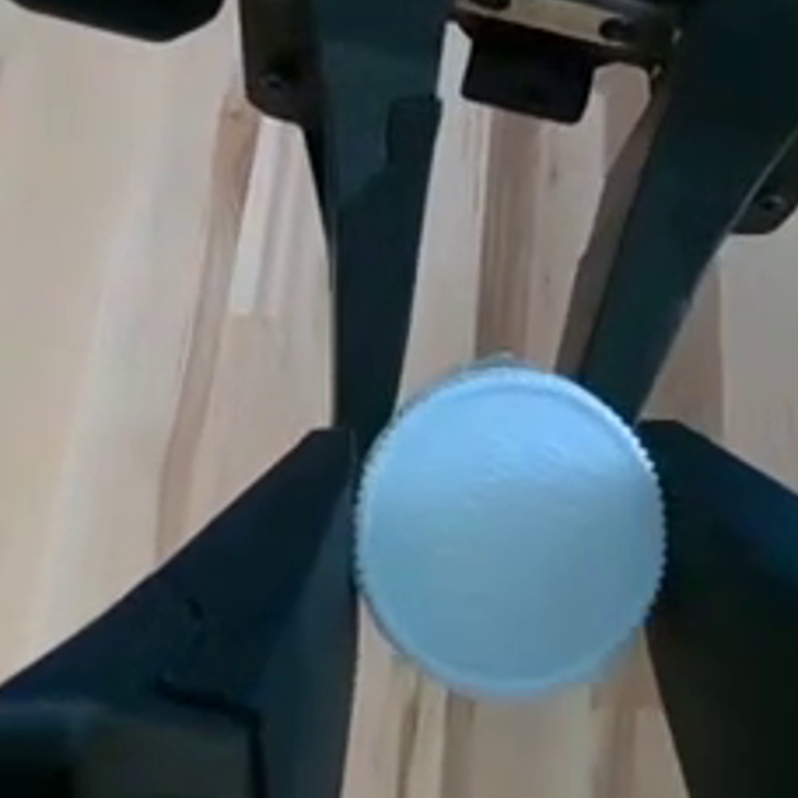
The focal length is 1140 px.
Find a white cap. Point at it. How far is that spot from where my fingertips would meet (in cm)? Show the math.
Where the fingertips would meet: pixel (507, 470), depth ≈ 10.9 cm
White cap: pixel (509, 498), depth ≈ 9.3 cm
Forward = object depth - fingertip depth = 9.3 - 10.9 = -1.6 cm
Right of the fingertips ≈ -0.1 cm
Down from the fingertips ≈ 0.0 cm
Distance = sqrt(forward^2 + right^2 + down^2) = sqrt((-1.6)^2 + (-0.1)^2 + 0.0^2) = 1.6 cm
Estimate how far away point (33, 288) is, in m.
0.398
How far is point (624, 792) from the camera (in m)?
0.336
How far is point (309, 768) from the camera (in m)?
0.078
